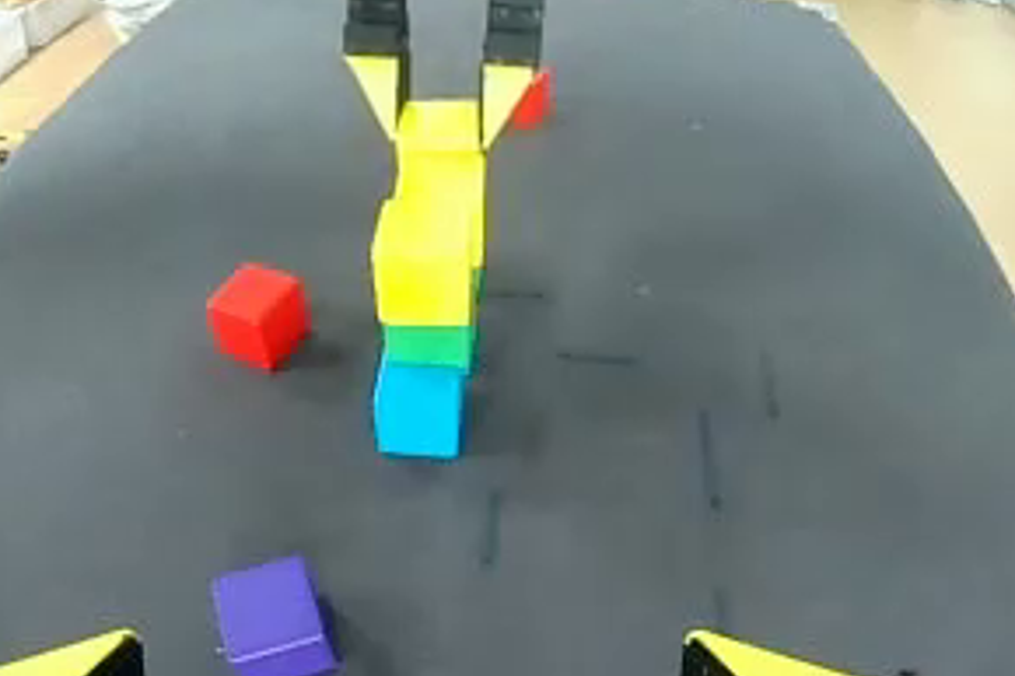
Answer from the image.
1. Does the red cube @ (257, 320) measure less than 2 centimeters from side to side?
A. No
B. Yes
A.
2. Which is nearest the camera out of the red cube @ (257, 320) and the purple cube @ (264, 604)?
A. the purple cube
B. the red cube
A.
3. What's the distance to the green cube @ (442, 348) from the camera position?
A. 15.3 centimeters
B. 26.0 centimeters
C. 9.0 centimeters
B.
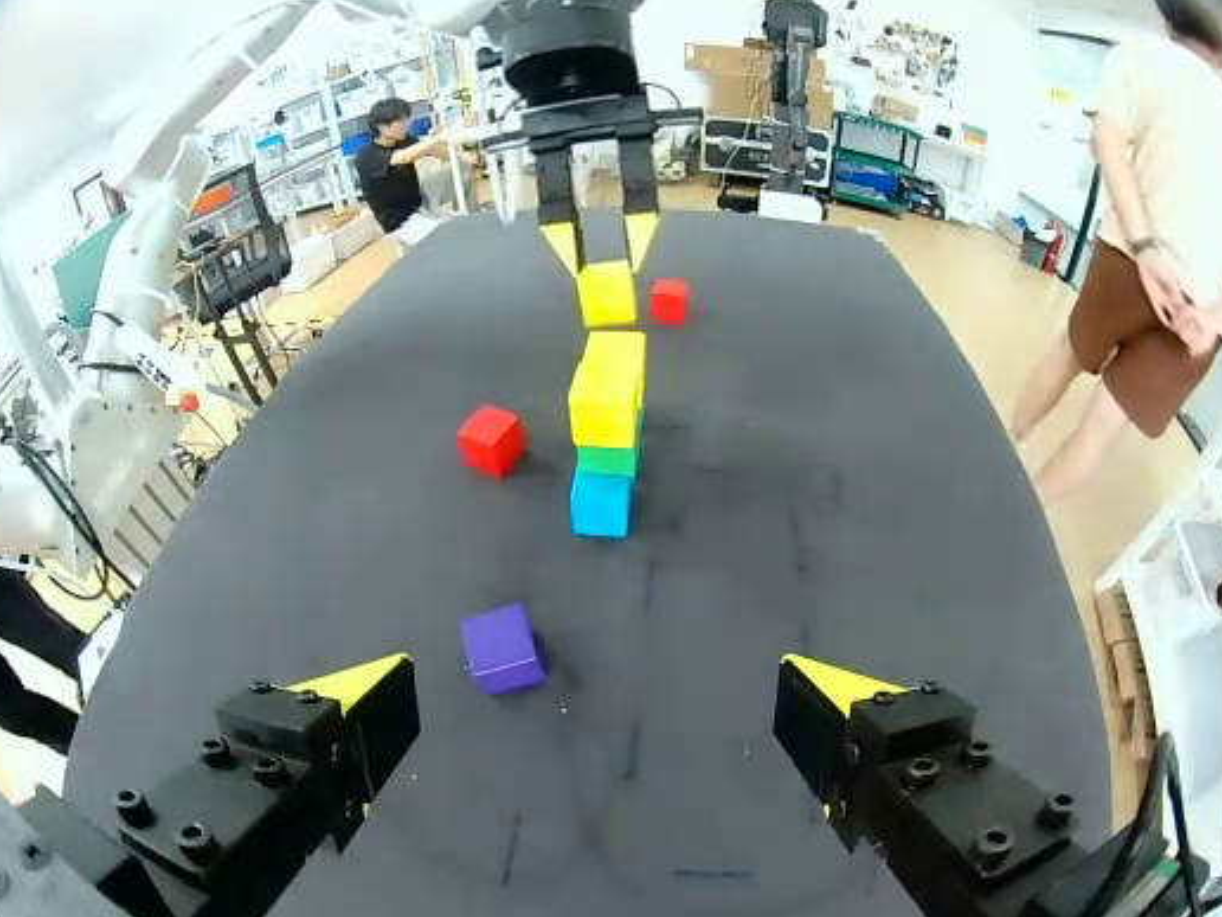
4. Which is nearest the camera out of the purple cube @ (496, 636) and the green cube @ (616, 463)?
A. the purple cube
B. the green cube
A.
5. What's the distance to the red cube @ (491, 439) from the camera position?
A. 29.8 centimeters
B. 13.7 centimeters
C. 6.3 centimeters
A.
